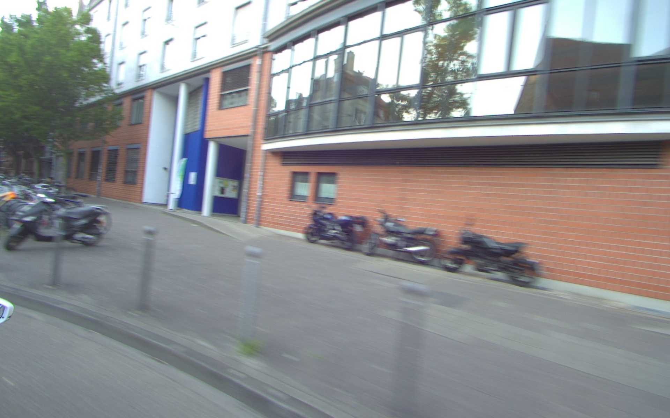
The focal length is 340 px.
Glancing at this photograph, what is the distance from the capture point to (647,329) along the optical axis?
506 centimetres

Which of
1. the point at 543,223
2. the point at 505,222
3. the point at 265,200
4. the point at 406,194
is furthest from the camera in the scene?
the point at 265,200

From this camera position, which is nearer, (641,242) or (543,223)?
(641,242)

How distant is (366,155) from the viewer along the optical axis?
1070cm

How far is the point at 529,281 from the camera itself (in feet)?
23.1

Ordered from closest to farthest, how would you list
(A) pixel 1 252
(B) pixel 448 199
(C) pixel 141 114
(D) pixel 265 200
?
(A) pixel 1 252
(B) pixel 448 199
(D) pixel 265 200
(C) pixel 141 114

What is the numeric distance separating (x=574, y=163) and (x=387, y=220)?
442 centimetres

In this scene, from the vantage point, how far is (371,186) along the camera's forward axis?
1054cm

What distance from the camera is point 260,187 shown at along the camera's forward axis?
13.7m

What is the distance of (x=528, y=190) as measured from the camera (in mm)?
7840

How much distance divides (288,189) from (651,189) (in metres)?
10.0

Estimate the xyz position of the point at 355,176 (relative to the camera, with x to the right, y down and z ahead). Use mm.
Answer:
(601, -1279, 10952)

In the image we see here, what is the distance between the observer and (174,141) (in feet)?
70.2

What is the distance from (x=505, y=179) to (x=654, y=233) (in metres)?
2.84

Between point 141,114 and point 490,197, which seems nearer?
point 490,197

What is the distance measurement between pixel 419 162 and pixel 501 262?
350cm

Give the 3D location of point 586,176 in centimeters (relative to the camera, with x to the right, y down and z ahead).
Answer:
(522, -85, 719)

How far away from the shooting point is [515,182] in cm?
802

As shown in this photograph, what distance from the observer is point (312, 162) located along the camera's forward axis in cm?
1215

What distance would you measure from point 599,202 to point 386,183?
16.6ft

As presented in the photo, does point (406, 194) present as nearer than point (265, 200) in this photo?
Yes

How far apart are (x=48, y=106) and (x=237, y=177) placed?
1279cm

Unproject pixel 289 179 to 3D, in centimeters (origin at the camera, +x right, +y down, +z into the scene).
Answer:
(-176, -139, 1287)
